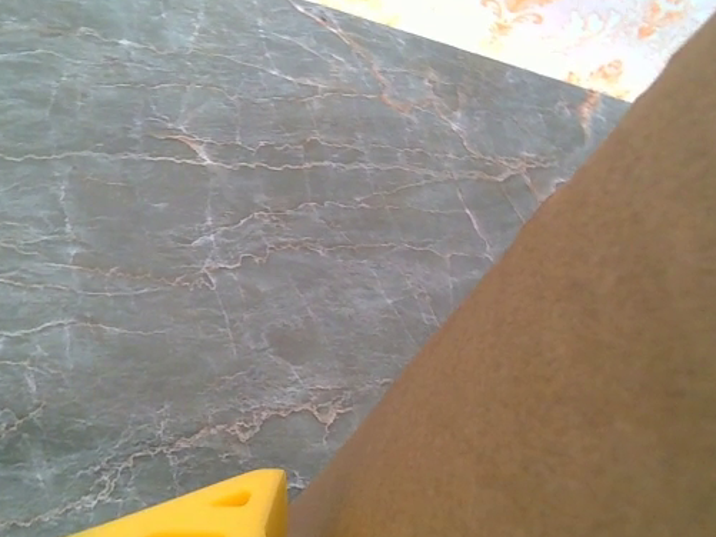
(1) Which has the larger depth value, the point at (383, 93) or the point at (307, 157)?
A) the point at (307, 157)
B) the point at (383, 93)
Solution: B) the point at (383, 93)
(2) Say the depth of the point at (222, 403).
A) 146 mm
B) 58 mm
C) 92 mm
Solution: A) 146 mm
(3) distance the point at (352, 226) and the point at (307, 157)
A) 8 mm
B) 16 mm
C) 31 mm
D) 63 mm
Solution: C) 31 mm
(4) Estimate how far the point at (432, 186) lies from the point at (222, 403) in the physical scene.
A) 58 mm
B) 116 mm
Solution: B) 116 mm
(5) Of the two, the point at (67, 467) and the point at (352, 226), which is closest to the camera?
A) the point at (352, 226)
B) the point at (67, 467)
Solution: B) the point at (67, 467)
(6) Tell me if the point at (432, 186) is beyond 120 mm from the camera.
A) Yes
B) No
Solution: A) Yes
(7) Does the point at (193, 73) lie beyond 130 mm of the camera?
A) No
B) Yes
Solution: B) Yes
(8) If you stretched a string from the point at (383, 93) straight to the point at (193, 73), how long would it be?
A) 36 mm
B) 17 mm
C) 77 mm
Solution: C) 77 mm
